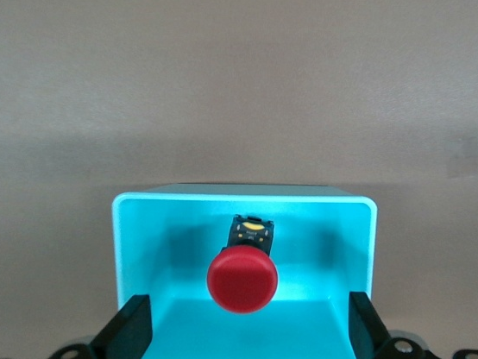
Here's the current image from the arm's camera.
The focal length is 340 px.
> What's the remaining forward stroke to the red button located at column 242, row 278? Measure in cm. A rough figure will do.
Close to 1 cm.
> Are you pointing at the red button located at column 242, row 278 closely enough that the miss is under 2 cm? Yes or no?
Yes.
